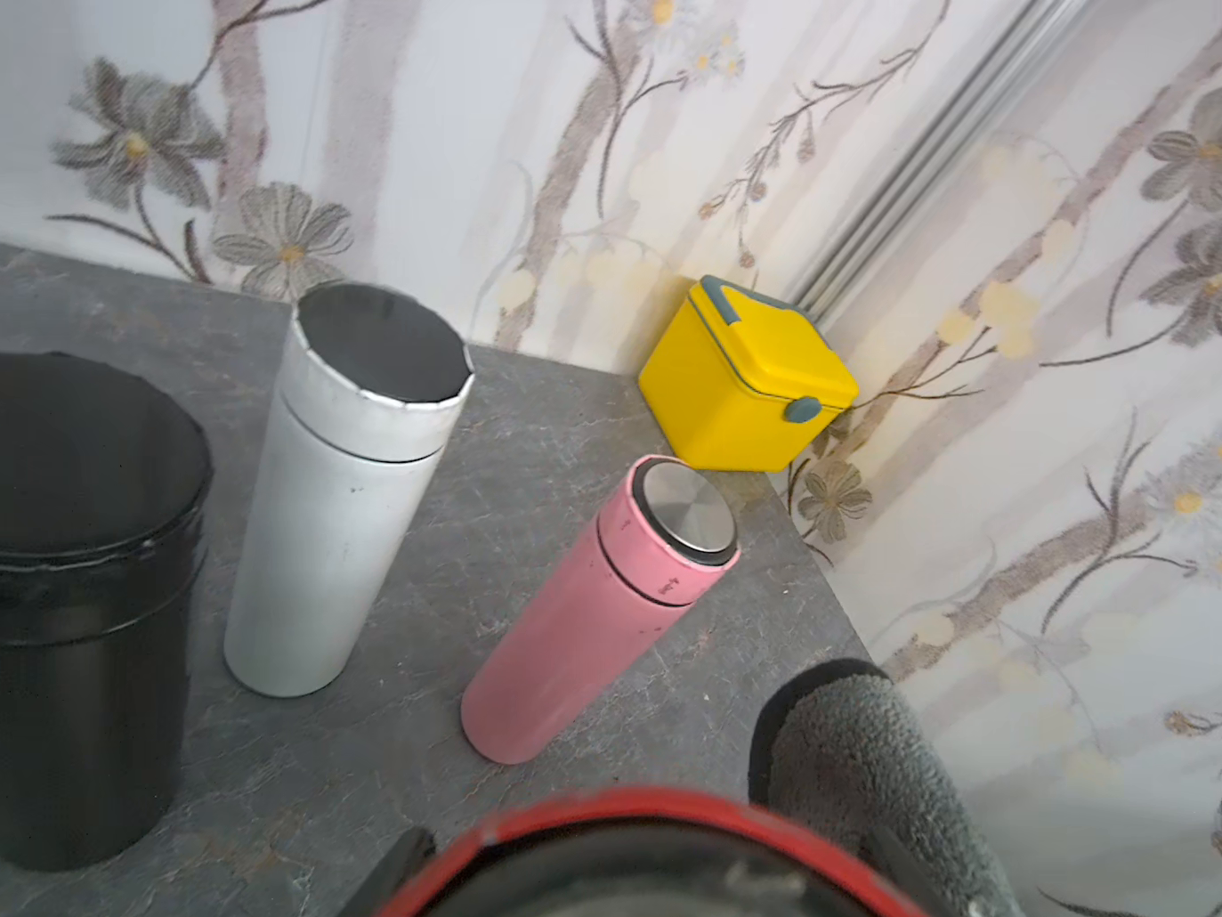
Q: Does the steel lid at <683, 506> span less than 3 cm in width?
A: no
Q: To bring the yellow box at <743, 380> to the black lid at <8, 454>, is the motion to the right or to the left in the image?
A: left
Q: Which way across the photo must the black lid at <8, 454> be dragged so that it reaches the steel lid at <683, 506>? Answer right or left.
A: right
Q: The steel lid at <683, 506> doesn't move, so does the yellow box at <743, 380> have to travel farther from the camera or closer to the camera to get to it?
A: closer
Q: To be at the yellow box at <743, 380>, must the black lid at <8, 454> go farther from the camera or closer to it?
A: farther
